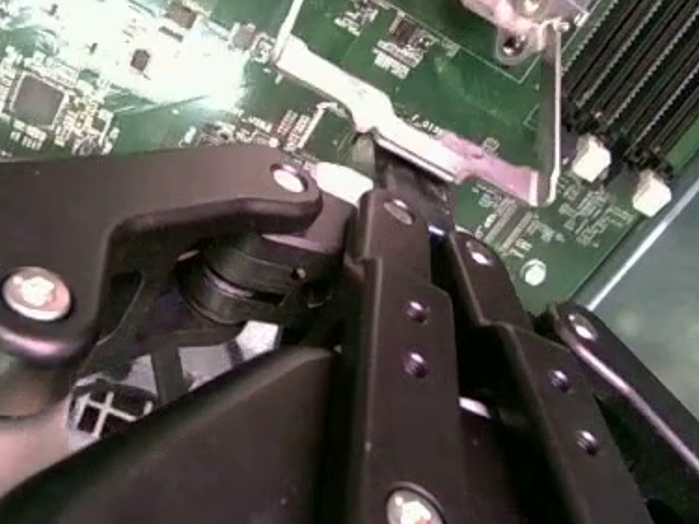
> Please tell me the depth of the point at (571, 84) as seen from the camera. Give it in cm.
19.0
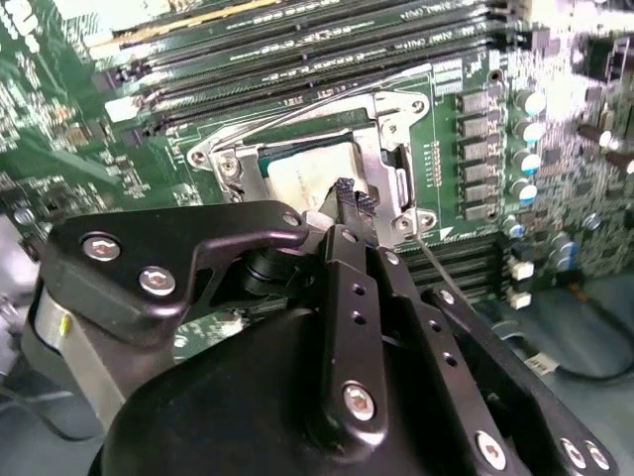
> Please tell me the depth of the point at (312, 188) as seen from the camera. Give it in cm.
16.9
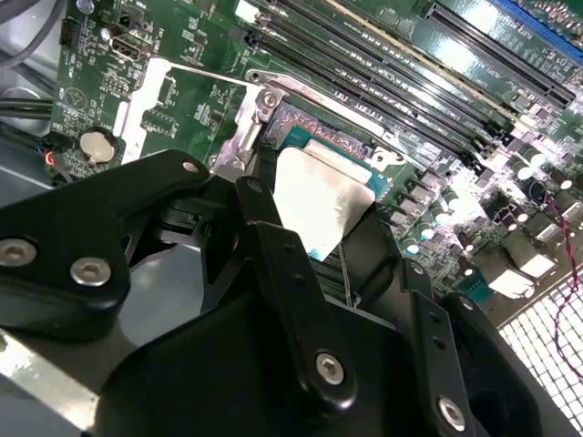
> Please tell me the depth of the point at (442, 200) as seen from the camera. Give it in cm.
22.6
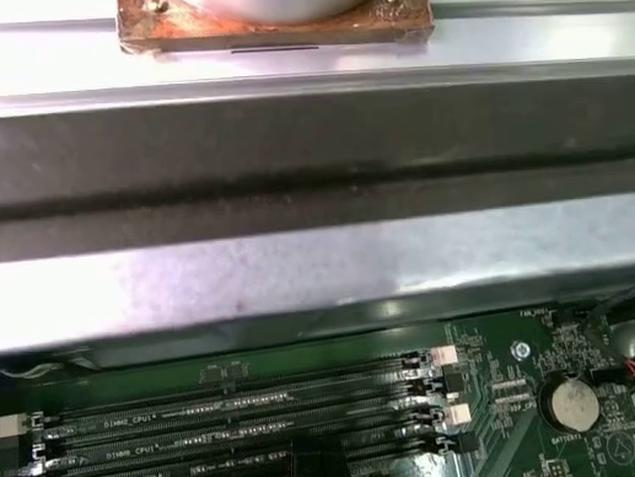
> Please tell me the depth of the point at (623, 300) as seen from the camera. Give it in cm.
22.4
